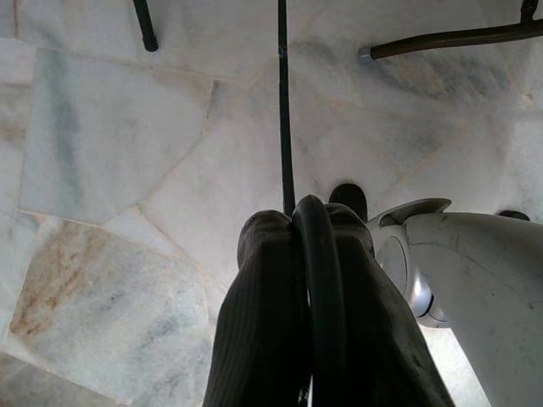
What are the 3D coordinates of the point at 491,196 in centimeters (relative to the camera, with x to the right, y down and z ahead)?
(38.6, -1.1, 61.2)

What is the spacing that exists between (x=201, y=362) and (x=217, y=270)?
188 millimetres

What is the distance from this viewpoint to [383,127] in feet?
2.003

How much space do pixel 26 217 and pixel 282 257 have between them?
774 millimetres

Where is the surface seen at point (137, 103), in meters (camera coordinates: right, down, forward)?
(-0.255, -0.183, 0.638)

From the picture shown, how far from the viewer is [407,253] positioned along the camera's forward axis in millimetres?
287

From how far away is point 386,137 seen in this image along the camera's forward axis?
612 mm

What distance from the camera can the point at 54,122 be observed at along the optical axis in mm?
655

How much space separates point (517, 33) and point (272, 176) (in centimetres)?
40.9

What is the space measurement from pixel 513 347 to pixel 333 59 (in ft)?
1.797

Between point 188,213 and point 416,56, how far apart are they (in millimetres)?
494

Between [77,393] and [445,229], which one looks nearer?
[445,229]

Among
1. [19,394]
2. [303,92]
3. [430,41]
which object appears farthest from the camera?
[19,394]

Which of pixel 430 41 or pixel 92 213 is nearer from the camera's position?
pixel 430 41

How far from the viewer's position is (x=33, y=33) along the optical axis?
0.648m

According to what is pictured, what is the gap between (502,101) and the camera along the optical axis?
1.969 feet

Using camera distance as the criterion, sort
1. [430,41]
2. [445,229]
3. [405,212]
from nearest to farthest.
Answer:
[445,229] < [405,212] < [430,41]

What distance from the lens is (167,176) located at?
64.3 cm

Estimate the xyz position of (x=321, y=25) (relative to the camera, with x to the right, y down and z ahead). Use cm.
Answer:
(8.1, -31.0, 60.1)

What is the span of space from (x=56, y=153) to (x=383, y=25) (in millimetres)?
649

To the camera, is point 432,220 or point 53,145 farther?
point 53,145

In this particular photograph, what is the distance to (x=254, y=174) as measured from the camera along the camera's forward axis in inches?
24.81

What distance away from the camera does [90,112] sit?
648 mm
